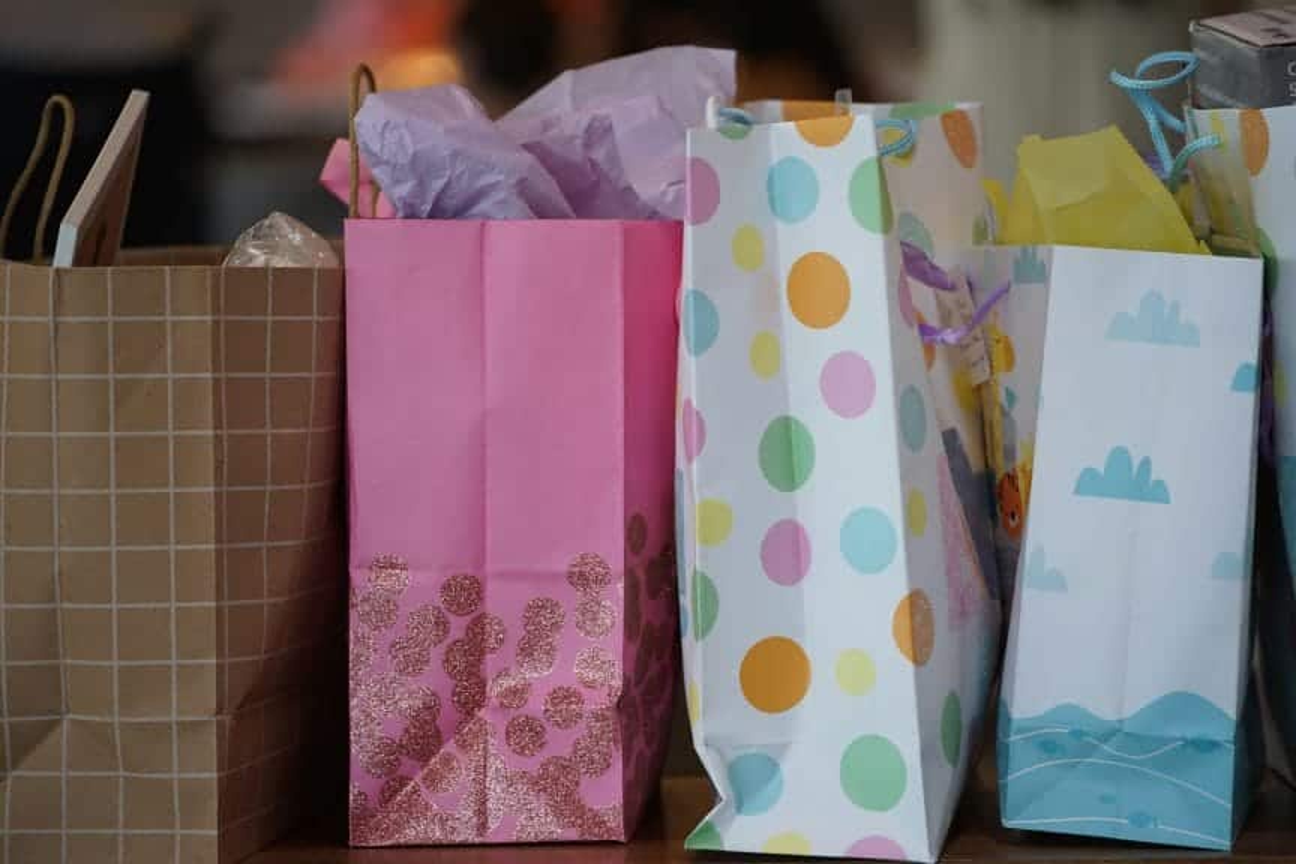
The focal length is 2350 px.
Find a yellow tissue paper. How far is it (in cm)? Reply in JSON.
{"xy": [1091, 197], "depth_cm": 96.9}
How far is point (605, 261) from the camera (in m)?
0.96
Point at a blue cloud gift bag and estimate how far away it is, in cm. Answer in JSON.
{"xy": [1131, 543], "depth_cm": 94.6}
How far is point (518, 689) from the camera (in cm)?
97.0
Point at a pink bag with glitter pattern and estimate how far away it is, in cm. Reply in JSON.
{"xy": [509, 525], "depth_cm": 96.4}
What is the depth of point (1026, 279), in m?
0.97
